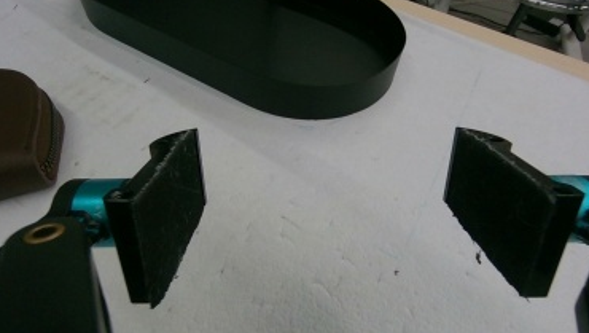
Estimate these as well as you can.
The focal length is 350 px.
Which is further into the scene, the pouch seen at (x=0, y=134) or the spot at (x=473, y=3)?
The spot at (x=473, y=3).

Calculate the distance from the spot at (x=358, y=70) to the pouch seen at (x=0, y=134).
Roughly 234 millimeters.

What depth would a depth sensor at the camera report for the spot at (x=379, y=74)?
Roughly 232 millimeters.

The spot at (x=553, y=141) is it farther from camera than the spot at (x=171, y=220)? Write 1 for yes and 0 for no.
1

depth of the spot at (x=174, y=228)
Roughly 88 millimeters.

